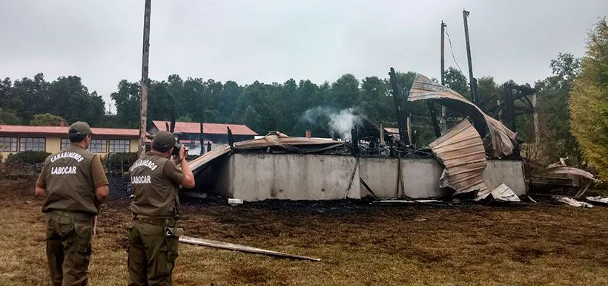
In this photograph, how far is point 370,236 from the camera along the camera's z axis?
8.38 meters

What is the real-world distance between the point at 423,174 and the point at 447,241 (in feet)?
25.5

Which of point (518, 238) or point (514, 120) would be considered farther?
point (514, 120)

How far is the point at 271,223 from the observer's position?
979cm

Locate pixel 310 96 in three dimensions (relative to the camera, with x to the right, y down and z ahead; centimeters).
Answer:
(81, -604, 5141)

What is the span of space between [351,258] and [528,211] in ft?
30.5

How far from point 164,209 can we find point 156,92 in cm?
5341

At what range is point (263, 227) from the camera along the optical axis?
9.18 metres

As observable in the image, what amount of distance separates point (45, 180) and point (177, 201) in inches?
54.1

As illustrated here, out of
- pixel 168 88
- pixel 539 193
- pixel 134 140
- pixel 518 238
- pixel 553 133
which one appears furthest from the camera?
pixel 168 88

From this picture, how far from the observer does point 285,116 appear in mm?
51969

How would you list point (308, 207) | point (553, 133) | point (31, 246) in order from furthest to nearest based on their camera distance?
point (553, 133), point (308, 207), point (31, 246)

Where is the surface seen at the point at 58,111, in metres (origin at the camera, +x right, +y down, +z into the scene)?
(-33.20, -4.21, 53.72)

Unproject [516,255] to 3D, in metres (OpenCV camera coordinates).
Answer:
(3.69, 1.94, 6.90)

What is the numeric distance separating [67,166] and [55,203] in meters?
0.36

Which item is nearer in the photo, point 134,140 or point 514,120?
point 514,120

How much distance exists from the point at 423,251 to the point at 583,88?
5.00 m

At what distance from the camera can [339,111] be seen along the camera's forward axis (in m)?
46.1

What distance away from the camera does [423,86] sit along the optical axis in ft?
57.1

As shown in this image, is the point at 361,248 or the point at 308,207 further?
the point at 308,207

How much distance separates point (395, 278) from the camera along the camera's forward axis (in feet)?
17.8

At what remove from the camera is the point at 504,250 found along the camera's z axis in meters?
7.25

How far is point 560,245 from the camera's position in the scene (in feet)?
25.4
